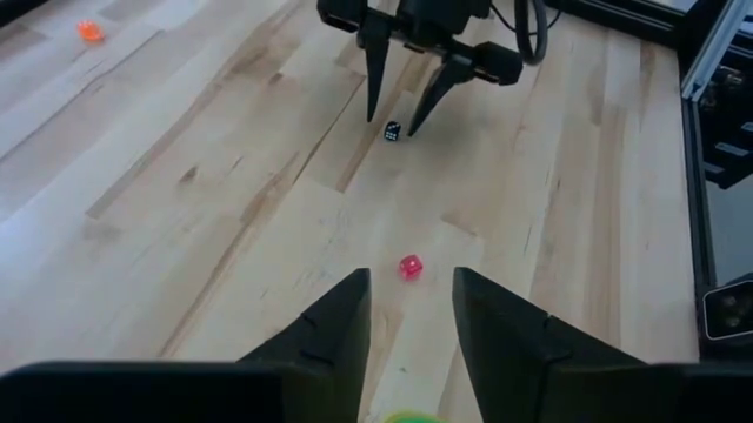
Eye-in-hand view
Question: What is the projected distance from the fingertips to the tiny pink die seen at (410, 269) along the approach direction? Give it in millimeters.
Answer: About 168 millimeters.

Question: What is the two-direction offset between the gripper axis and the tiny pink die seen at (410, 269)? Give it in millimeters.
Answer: 13 millimeters to the right and 86 millimeters down.

